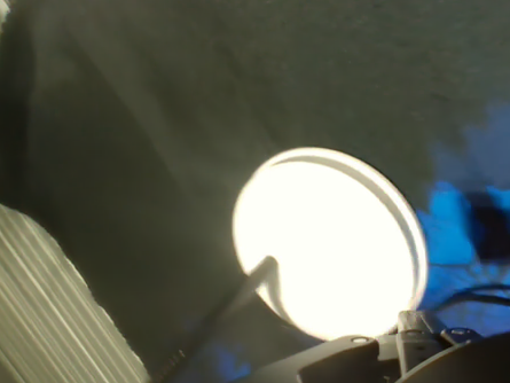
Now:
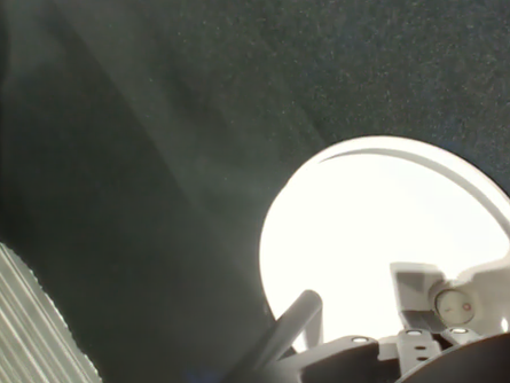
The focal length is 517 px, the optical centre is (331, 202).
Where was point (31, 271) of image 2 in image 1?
[53, 239]
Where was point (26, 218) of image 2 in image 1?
[51, 197]
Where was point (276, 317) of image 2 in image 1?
[247, 274]
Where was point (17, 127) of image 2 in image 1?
[43, 127]
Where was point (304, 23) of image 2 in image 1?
[259, 63]
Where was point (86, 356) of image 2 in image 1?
[103, 309]
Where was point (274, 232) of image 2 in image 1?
[241, 213]
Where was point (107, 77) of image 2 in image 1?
[114, 92]
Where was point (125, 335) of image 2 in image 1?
[133, 290]
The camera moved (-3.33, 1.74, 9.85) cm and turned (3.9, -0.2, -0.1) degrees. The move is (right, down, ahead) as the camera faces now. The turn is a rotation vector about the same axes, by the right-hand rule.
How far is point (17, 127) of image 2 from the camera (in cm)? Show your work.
Same point in image 1: (43, 127)
Lens distortion: small
Without the rotation = (43, 127) rotated by (-3.9, 0.2, 0.1) degrees = (48, 162)
Shift in y = 162 - 127 = 35 px
Pixels from centre = 162 - 202 = -40 px
Depth = (focal length · move down - pixels from centre · move ahead) / shift = (517 · 1.74 - (-40) · 9.85) / 35 = (899.58 - (-394)) / 35 = 1293.58 / 35 = 37.0 cm
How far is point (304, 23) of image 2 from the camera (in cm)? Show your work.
Same point in image 1: (259, 63)
Lens distortion: small
Without the rotation = (259, 63) rotated by (-3.9, 0.2, 0.1) degrees = (262, 100)
Shift in y = 100 - 23 = 77 px
Pixels from centre = 100 - 202 = -102 px
Depth = (focal length · move down - pixels from centre · move ahead) / shift = (517 · 1.74 - (-102) · 9.85) / 77 = (899.58 - (-1004.7)) / 77 = 1904.28 / 77 = 24.7 cm
